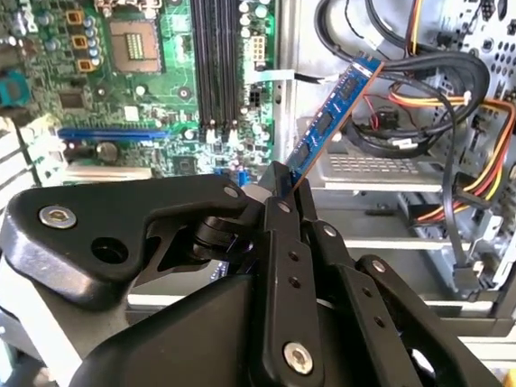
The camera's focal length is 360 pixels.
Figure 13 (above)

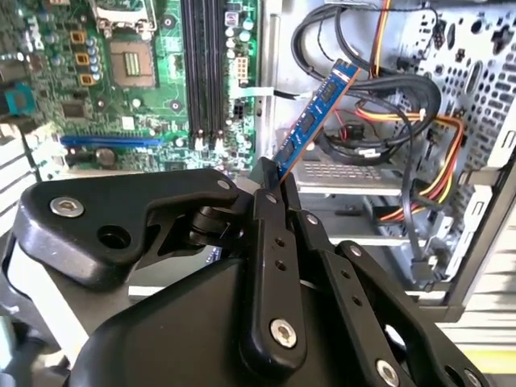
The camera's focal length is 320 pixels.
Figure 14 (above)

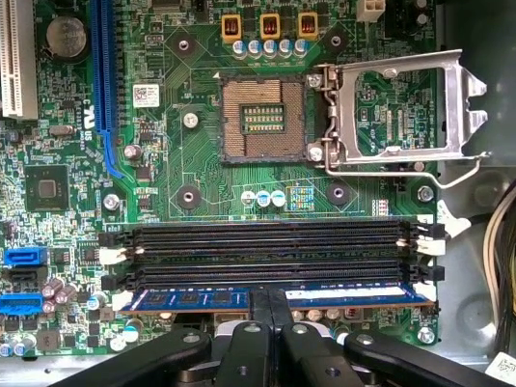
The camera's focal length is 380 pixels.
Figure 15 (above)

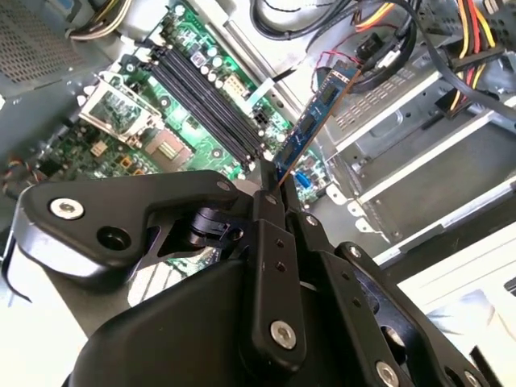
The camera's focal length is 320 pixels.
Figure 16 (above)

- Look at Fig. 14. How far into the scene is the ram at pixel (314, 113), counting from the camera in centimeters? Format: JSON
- {"answer_cm": 14.5}
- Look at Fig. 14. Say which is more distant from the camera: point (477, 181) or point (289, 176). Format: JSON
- {"answer": "point (477, 181)"}
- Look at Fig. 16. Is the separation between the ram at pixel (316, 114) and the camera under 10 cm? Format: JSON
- {"answer": false}
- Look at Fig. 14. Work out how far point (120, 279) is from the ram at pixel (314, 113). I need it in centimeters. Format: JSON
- {"answer_cm": 10.9}
